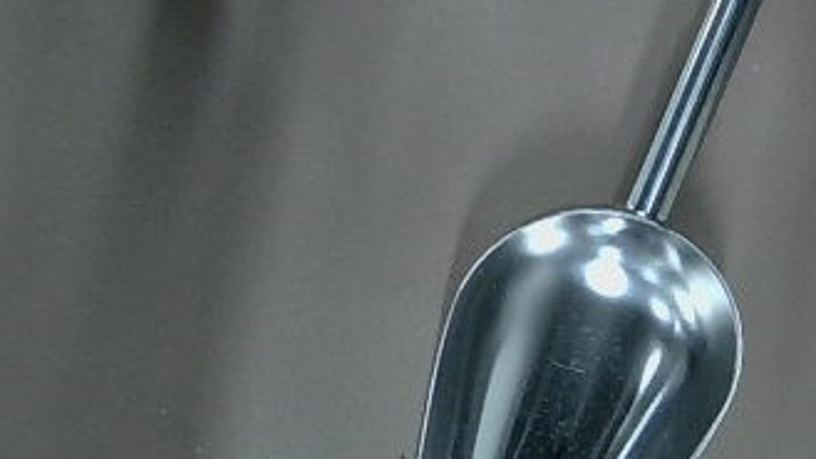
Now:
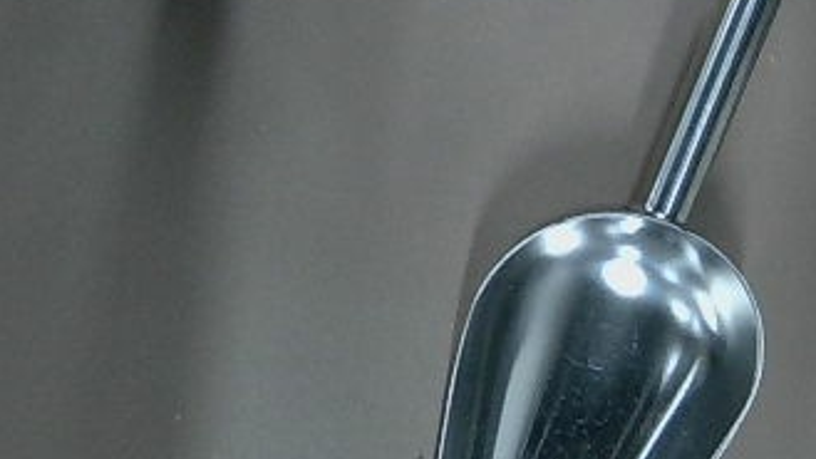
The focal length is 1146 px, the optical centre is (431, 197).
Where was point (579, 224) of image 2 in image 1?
[560, 222]
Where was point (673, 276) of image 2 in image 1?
[653, 276]
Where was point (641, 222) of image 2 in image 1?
[622, 221]
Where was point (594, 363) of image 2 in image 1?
[575, 365]
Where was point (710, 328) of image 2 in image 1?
[690, 328]
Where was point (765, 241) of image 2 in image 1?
[746, 243]
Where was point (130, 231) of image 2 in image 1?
[120, 226]
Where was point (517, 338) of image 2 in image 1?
[499, 336]
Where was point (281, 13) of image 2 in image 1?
[274, 15]
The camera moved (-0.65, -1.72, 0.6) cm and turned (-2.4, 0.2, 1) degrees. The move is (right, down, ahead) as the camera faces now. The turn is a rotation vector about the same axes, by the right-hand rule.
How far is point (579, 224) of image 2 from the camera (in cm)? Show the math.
In image 1: (560, 222)
Lens distortion: small
Corrected for the turn = (560, 222) rotated by (2.4, -0.2, -1) degrees = (556, 172)
Parallax in y = 172 − 224 = -52 px
Pixels from centre = 172 − 197 = -25 px
Depth = (focal length × move down − pixels from centre × move ahead) / parallax = (1146 × (-1.72) − (-25) × 0.6) / (-52) = (-1971.12 − (-15)) / (-52) = -1956.12 / (-52) = 37.6 cm
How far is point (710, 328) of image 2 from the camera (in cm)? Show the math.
In image 1: (690, 328)
Lens distortion: small
Corrected for the turn = (690, 328) rotated by (2.4, -0.2, -1) degrees = (687, 275)
Parallax in y = 275 − 328 = -53 px
Pixels from centre = 275 − 197 = 78 px
Depth = (focal length × move down − pixels from centre × move ahead) / parallax = (1146 × (-1.72) − 78 × 0.6) / (-53) = (-1971.12 − 46.8) / (-53) = -2017.92 / (-53) = 38.1 cm
